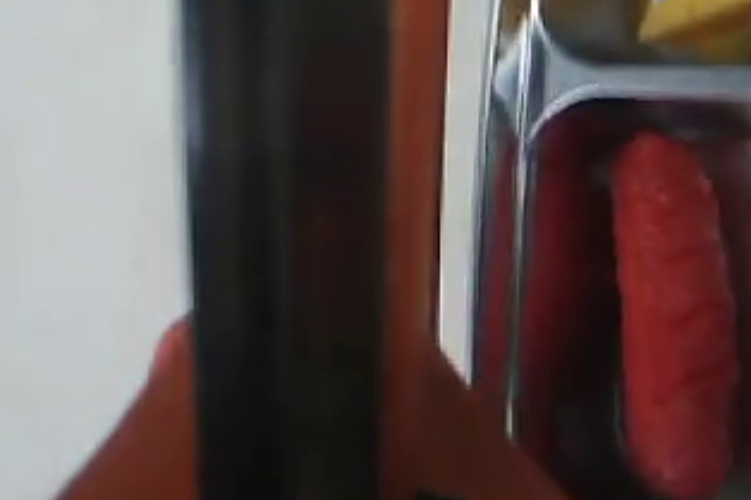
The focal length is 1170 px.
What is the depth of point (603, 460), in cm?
32.1
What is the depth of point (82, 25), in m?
0.535
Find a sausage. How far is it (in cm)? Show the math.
Position in the image: (670, 259)
Edges: (622, 320), (732, 315)
Apparent span = √((732 − 622)² + (320 − 315)²) = 110 px
Real span ≈ 2.7 cm
Depth = focal length × real span ÷ apparent span = 1170 × 2.7 ÷ 110 = 28.7 cm
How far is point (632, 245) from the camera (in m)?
0.309
